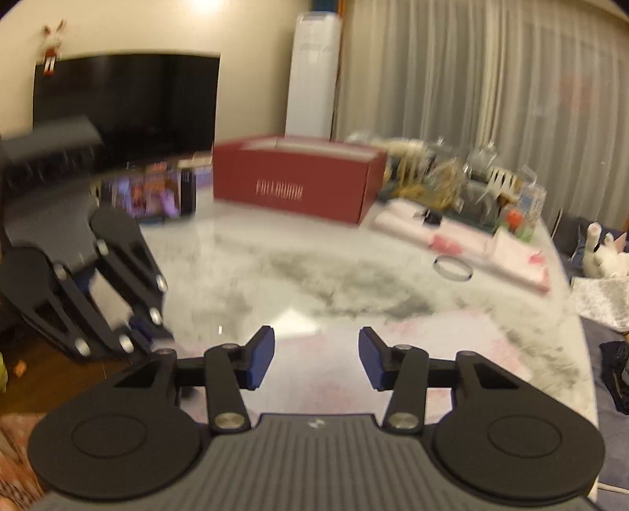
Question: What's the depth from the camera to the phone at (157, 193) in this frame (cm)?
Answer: Approximately 37.7 cm.

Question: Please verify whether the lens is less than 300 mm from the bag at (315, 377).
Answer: Yes.

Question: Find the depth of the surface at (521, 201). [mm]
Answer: Approximately 547 mm.

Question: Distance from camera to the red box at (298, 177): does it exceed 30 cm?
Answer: Yes.

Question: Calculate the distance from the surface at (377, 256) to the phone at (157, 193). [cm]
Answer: Approximately 32.6 cm.

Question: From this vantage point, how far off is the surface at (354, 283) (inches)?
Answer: Approximately 12.0 in.

